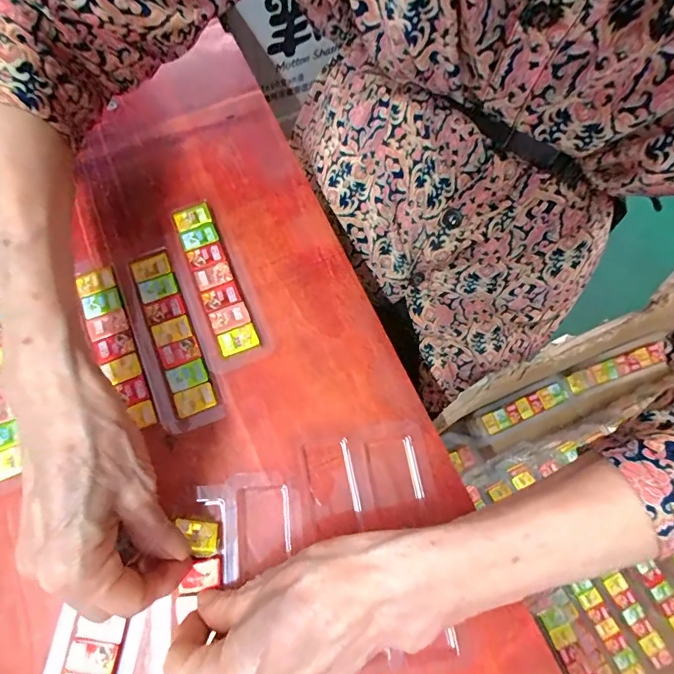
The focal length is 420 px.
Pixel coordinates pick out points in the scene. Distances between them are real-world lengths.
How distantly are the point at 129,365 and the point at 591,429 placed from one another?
0.607 meters

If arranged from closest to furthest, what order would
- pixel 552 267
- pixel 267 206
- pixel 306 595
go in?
1. pixel 306 595
2. pixel 267 206
3. pixel 552 267

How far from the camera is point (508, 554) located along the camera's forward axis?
17.5 cm

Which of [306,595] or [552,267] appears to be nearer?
[306,595]

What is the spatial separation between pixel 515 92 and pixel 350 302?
15.4cm

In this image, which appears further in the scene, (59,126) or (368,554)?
(59,126)

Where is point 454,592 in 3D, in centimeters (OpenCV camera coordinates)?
(4.9, 10.7, 17.1)

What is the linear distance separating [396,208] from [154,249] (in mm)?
194

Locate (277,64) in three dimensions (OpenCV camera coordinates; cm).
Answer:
(-10.4, -46.5, 74.3)

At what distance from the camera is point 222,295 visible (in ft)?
0.943

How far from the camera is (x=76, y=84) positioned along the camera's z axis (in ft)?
0.793

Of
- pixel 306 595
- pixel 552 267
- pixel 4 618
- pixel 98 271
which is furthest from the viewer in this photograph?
pixel 552 267

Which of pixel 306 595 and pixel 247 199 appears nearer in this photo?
pixel 306 595

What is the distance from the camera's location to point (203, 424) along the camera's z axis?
26.2 centimetres

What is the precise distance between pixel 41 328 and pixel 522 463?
0.567 meters

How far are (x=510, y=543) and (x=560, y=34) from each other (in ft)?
0.771

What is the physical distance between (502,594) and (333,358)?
0.163 meters

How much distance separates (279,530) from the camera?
0.247m

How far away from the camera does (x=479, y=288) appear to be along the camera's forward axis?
37.8 cm

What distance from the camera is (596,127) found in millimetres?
250

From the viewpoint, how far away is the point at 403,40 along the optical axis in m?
0.266

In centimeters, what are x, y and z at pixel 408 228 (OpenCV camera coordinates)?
(5.9, -9.0, 35.9)

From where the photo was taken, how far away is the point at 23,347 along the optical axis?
0.175m
